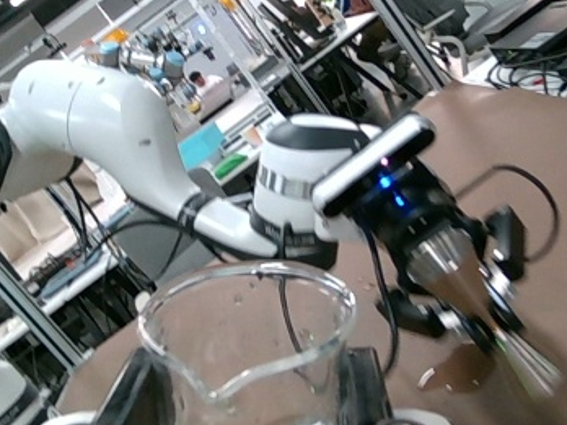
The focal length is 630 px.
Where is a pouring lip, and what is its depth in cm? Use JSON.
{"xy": [251, 266], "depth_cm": 18.2}
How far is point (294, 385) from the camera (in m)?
0.141
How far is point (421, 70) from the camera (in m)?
1.570
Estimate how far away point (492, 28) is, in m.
1.565
